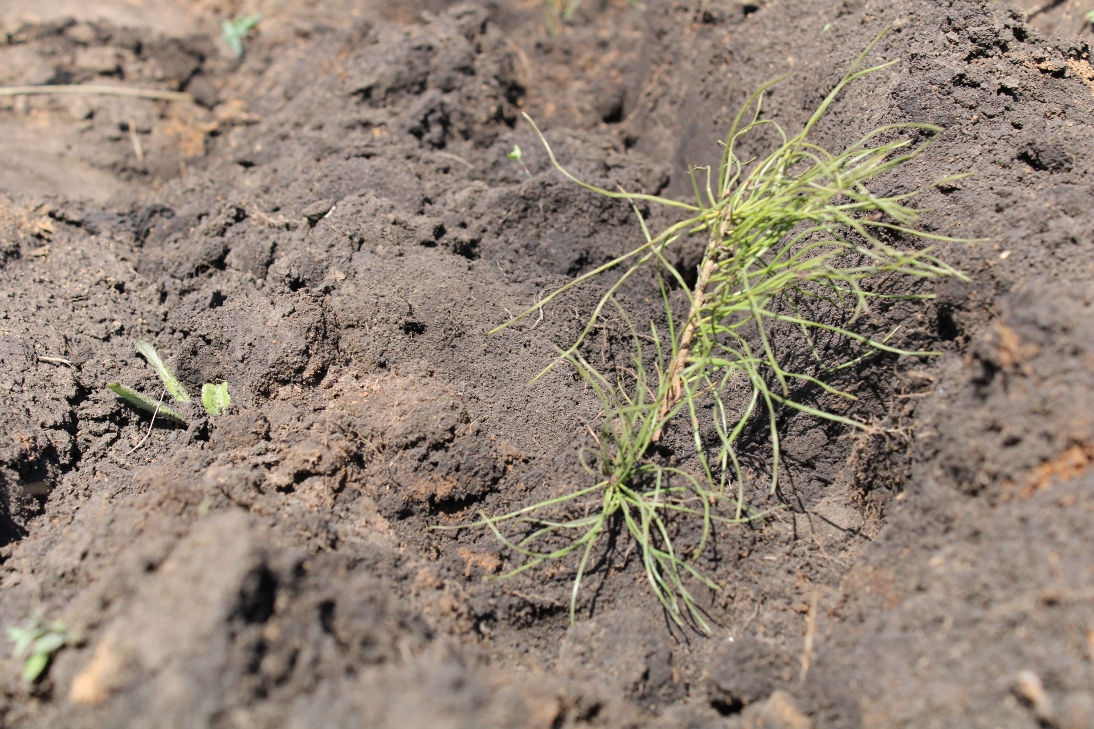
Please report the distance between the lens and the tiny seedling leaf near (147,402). 21.9 centimetres.
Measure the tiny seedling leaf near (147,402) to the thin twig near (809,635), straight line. 18.5 centimetres.
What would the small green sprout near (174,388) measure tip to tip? 3.4 centimetres.
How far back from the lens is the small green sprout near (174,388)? 22.4 centimetres.
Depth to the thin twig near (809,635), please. 17.4 centimetres.
